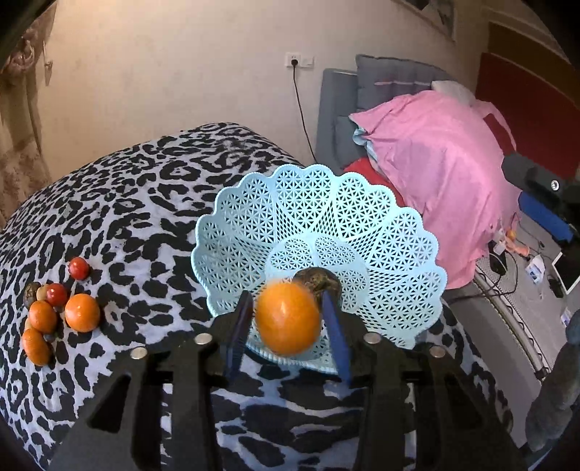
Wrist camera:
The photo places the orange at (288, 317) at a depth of 3.9 in.
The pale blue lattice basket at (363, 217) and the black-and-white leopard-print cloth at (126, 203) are 12.6 in apart.
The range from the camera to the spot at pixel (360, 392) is 5.2 in.
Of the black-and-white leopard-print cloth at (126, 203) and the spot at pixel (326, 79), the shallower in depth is the black-and-white leopard-print cloth at (126, 203).
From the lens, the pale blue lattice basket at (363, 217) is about 9.6 in away.
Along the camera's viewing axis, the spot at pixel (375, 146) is 40.9 in out.
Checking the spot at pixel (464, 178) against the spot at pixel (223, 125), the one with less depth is the spot at pixel (223, 125).
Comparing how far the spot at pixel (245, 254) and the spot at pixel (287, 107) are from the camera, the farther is the spot at pixel (287, 107).
